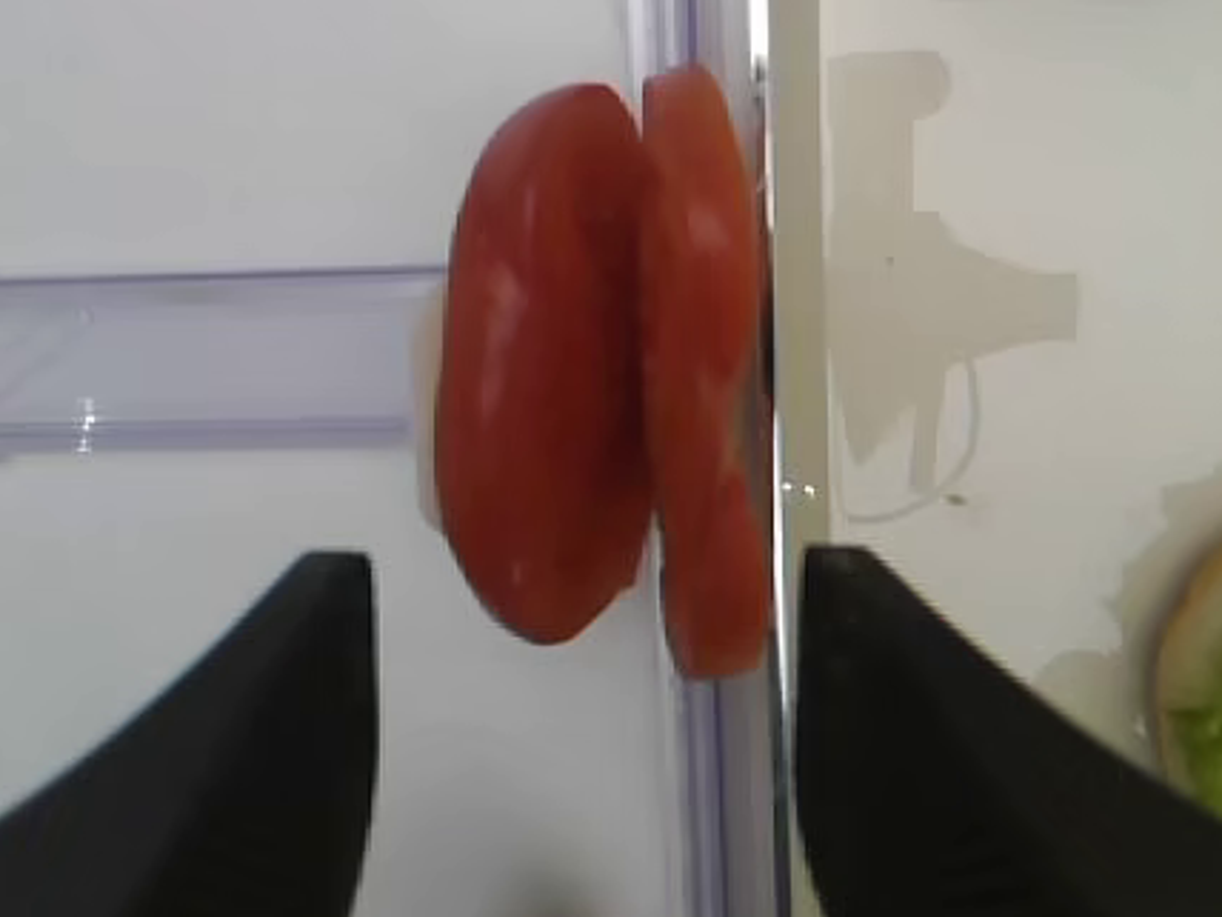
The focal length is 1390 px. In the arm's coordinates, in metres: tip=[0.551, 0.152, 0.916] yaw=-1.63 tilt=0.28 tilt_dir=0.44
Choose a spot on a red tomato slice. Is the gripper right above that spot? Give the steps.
Red tomato slice: at (538, 401)
Going straight down, the gripper lands at: (653, 458)
Gap right in the image ≈ -0.016 m
Gap up in the image ≈ 0.008 m
Image right, in the arm's axes = (cos(yaw), sin(yaw)) = (cos(-1.63), sin(-1.63)) = (-0.059, -0.998)
Image up, in the arm's axes = (-sin(yaw), cos(yaw)) = (0.998, -0.059)
Move = gap right × image right + gap up × image up = -0.016 × (-0.059, -0.998) + 0.008 × (0.998, -0.059) = (0.009, 0.015) m
New position = tip + move = (0.551, 0.152) + (0.009, 0.015) = (0.560, 0.167) m
Length of the move = √(0.009² + 0.015²) = 0.017 m
Lined up (within 0.02 m)? 0.017 < 0.02, so yes
